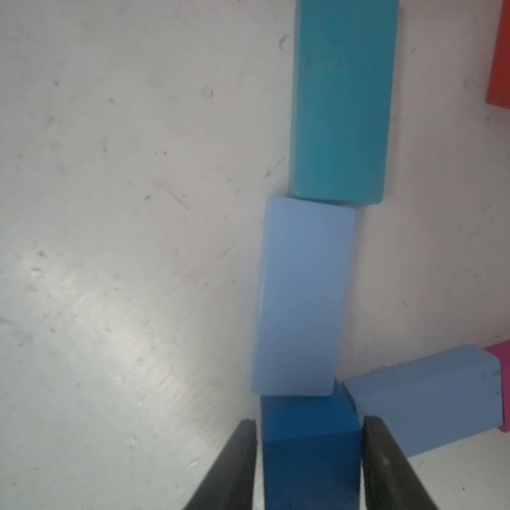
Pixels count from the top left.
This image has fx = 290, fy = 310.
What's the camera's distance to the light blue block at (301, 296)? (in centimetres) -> 8.8 cm from the camera.
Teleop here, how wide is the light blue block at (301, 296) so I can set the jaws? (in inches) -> It measures about 1.1 in.
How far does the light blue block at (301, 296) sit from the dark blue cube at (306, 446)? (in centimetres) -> About 3.8 cm.
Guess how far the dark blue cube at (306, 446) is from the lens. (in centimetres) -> 7.8 cm, roughly.
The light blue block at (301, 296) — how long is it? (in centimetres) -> Roughly 5.7 cm at its longest.
